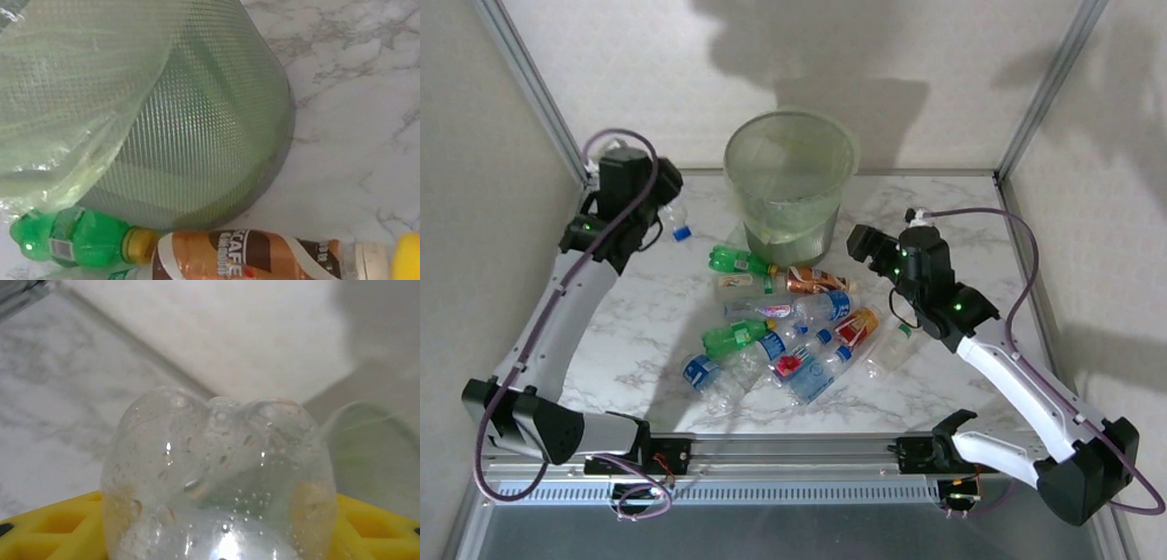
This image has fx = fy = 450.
the brown bottle at (242, 261) in-plane gripper correction ... 3.4cm to the right, 16.9cm down
the green bottle at (72, 238) lateral offset from jaws ... 11.0cm to the left
the loose pale-green liner at (55, 79) from gripper fingertips ... 13.3cm
TCP to the green bottle at (72, 238) along tool axis ... 23.5cm
axial distance tip to the brown bottle at (242, 261) ... 15.9cm
